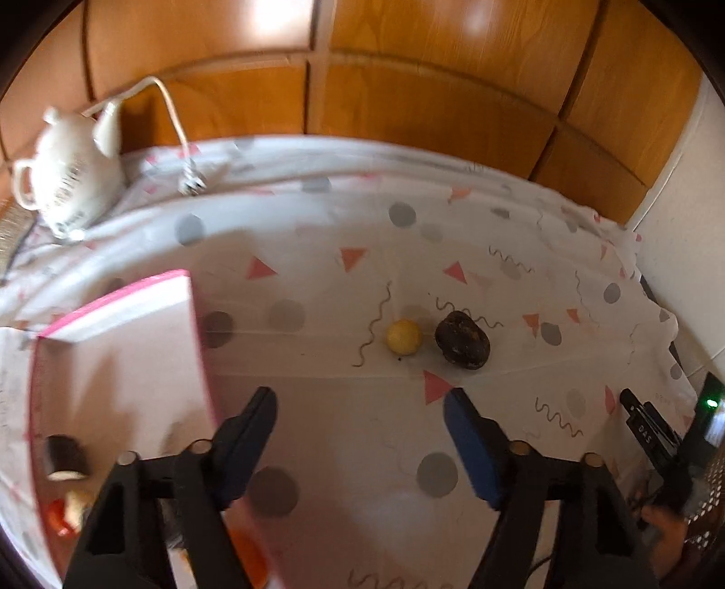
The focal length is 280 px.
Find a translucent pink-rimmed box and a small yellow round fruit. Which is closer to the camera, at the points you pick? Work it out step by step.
Translucent pink-rimmed box: pixel (123, 363), depth ≈ 15.0 cm
Small yellow round fruit: pixel (403, 336), depth ≈ 18.9 cm
Compare the depths: 15.0 < 18.9
Answer: translucent pink-rimmed box
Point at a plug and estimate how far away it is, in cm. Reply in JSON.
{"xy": [190, 181], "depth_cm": 24.8}
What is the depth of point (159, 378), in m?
0.152
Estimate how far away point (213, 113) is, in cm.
27.2
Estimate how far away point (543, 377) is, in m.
0.206
